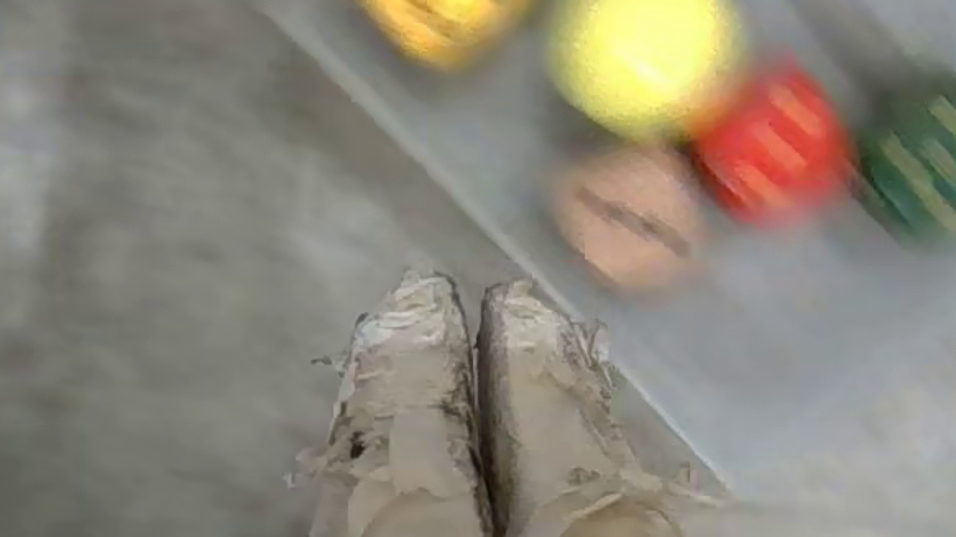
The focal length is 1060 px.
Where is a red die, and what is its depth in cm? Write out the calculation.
Pixel: (772, 150)
Endpoints: (711, 187), (834, 111)
Size in pixels = sqrt((834 - 711)^2 + (187 - 111)^2) = 145 px
True size ≈ 5.0 cm
Distance = focal length * true size / size in pixels = 1060 * 5.0 / 145 = 36.6 cm
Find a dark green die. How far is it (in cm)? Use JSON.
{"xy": [933, 145], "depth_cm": 38.5}
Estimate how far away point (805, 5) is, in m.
0.42
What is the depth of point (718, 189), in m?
0.41
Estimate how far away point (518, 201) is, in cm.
44.9
